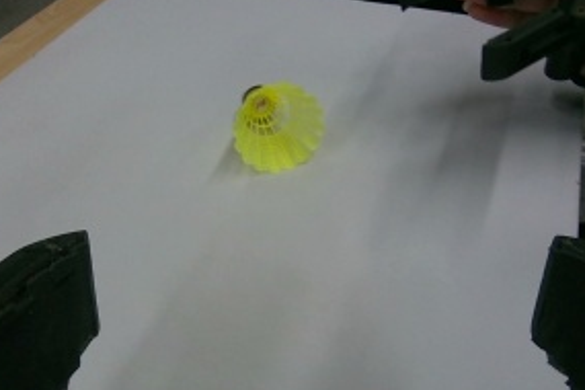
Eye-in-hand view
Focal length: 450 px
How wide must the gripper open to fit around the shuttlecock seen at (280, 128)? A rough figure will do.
Approx. 65 mm
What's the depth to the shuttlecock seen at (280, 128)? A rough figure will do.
Approx. 320 mm
